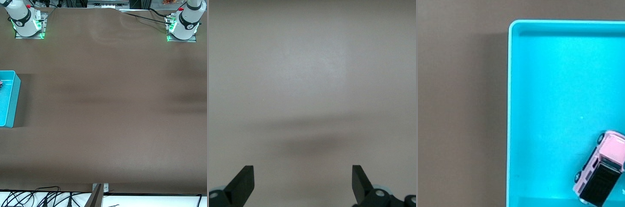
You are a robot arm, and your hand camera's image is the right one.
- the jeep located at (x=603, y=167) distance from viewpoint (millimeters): 526
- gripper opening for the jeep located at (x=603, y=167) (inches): 2.3
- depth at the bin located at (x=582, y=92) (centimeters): 57.2
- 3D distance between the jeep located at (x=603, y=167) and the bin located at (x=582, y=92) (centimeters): 13.0
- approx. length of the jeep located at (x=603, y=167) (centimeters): 12.8
